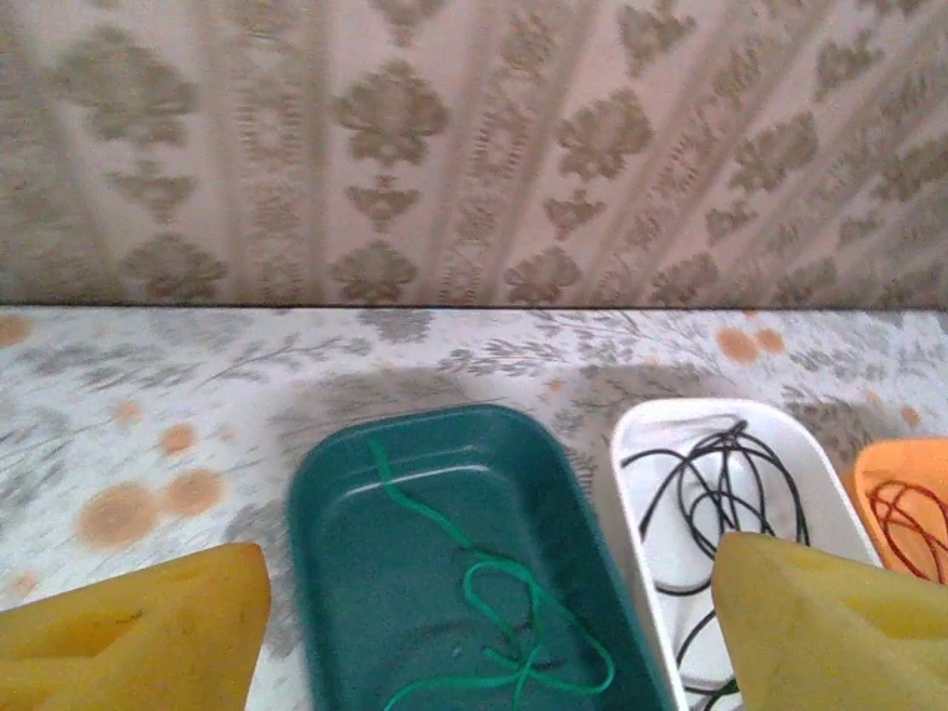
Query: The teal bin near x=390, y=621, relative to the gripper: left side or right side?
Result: left
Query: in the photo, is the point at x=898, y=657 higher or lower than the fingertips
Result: lower
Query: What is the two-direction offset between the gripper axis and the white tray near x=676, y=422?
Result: right 13.5 cm, down 14.5 cm
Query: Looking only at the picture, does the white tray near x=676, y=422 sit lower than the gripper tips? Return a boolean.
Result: false
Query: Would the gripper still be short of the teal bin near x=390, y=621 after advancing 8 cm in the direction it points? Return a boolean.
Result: true
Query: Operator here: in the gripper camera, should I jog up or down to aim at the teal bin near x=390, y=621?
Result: down
